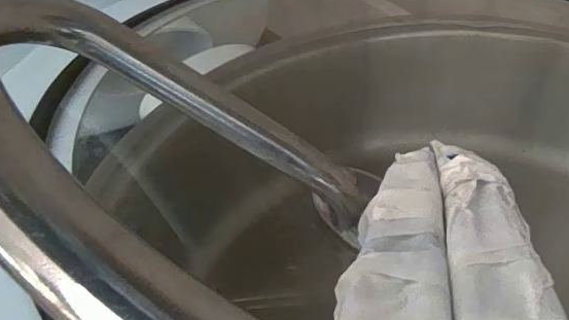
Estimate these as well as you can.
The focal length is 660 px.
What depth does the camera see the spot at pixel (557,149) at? 34.2 cm
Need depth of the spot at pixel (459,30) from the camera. 32.3 cm
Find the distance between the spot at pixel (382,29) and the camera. 32.4 cm
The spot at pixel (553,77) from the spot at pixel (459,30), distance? 5.8 cm
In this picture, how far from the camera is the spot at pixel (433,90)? 33.4 cm
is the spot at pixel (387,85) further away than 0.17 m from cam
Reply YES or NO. YES
